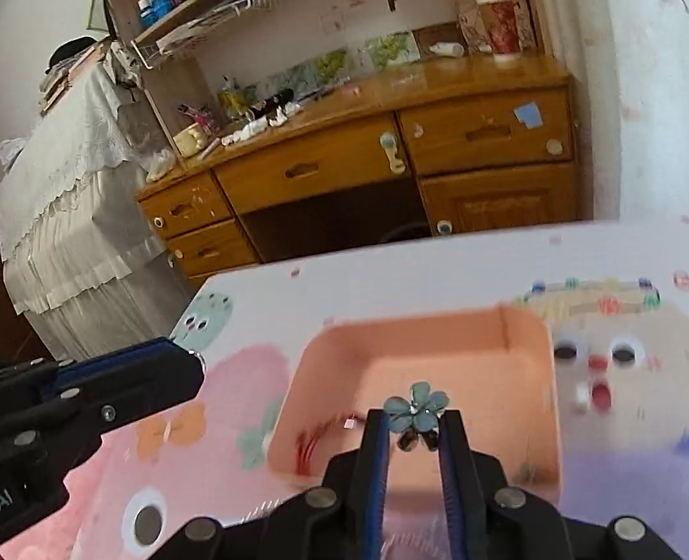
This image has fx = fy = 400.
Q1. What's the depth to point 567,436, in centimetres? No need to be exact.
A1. Roughly 20 cm from the viewpoint.

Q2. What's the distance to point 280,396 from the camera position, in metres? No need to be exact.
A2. Close to 0.33 m.

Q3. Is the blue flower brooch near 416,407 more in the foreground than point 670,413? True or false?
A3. true

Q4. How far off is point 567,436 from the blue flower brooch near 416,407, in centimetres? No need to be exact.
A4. It's about 15 cm.

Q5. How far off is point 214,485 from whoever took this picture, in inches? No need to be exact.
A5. Roughly 11 in.

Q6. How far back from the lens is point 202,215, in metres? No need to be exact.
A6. That's 1.05 m.

